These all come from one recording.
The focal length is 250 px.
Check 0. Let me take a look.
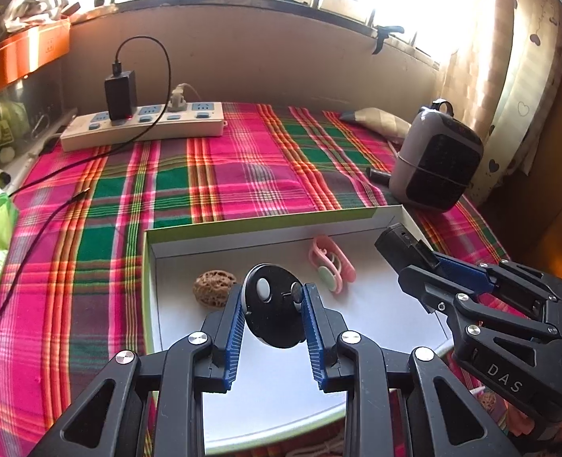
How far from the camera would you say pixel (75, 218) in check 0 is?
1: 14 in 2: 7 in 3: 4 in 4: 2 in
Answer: 2
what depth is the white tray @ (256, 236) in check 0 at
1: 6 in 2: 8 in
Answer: 2
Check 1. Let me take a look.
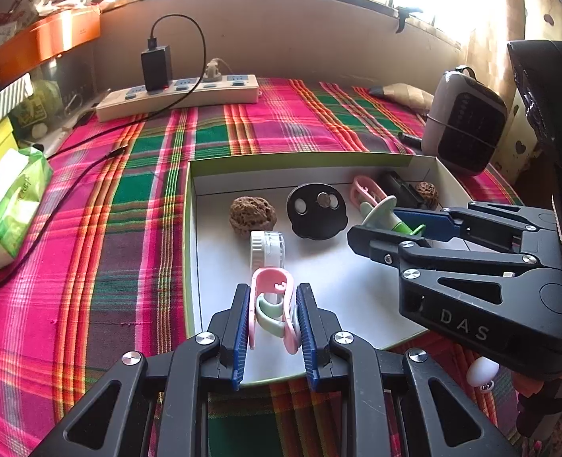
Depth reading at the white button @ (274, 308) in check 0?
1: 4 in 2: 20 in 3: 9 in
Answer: 1
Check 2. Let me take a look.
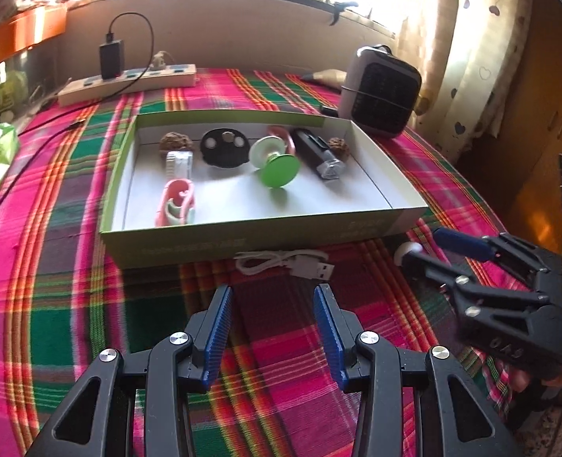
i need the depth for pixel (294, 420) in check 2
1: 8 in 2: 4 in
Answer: 2
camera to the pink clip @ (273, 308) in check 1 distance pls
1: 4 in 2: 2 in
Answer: 1
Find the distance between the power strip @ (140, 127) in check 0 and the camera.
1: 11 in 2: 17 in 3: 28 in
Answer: 1
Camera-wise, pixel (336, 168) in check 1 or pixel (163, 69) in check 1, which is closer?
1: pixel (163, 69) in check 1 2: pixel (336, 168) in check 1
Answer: 2
